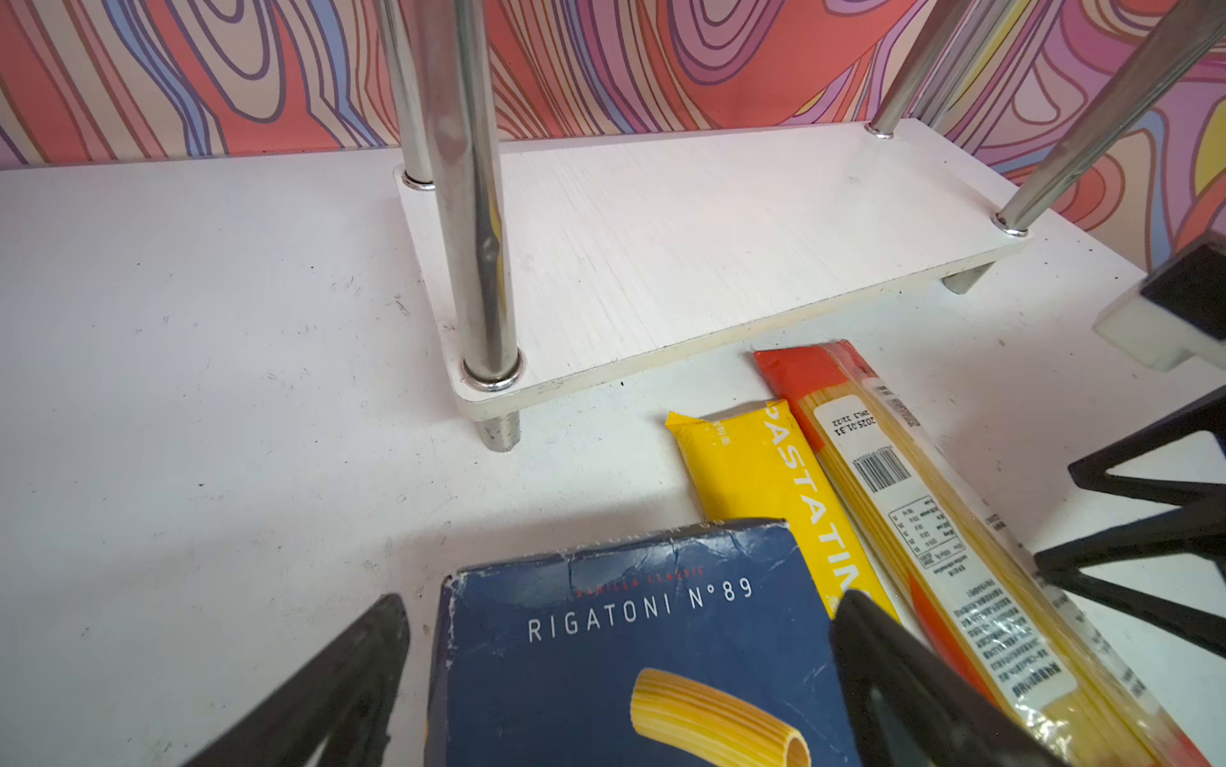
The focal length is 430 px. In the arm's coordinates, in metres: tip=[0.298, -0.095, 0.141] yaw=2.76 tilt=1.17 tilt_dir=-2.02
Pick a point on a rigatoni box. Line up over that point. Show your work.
Rigatoni box: pixel (631, 663)
Spot straight below the gripper: (584, 671)
Gap right in the image ≈ 0.015 m
Gap up in the image ≈ 0.003 m
Image right, in the arm's axes = (cos(yaw), sin(yaw)) = (cos(2.76), sin(2.76)) = (-0.928, 0.372)
Image up, in the arm's axes = (-sin(yaw), cos(yaw)) = (-0.372, -0.928)
Move = gap right × image right + gap up × image up = 0.015 × (-0.928, 0.372) + 0.003 × (-0.372, -0.928) = (-0.015, 0.003) m
Target = tip + move = (0.298, -0.095) + (-0.015, 0.003) = (0.283, -0.092) m
Length of the move = √((-0.015)² + 0.003²) = 0.015 m
Lined up to begin with (within 0.02 m)? 0.015 < 0.02, so yes
